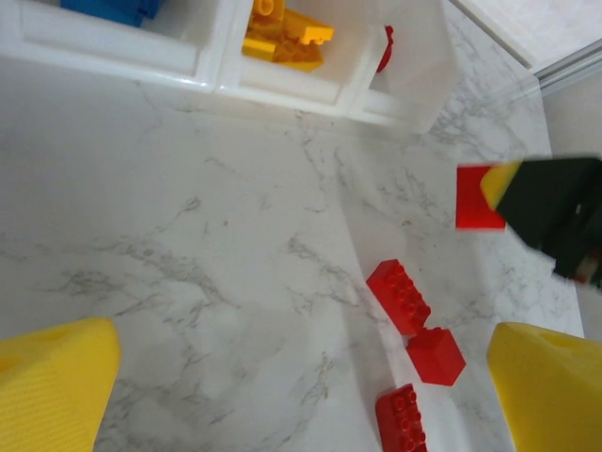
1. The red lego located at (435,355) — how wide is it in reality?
Something like 1.6 inches.
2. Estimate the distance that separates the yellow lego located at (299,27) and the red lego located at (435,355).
It's about 11.6 inches.
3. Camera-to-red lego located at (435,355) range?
The depth is 12.5 inches.
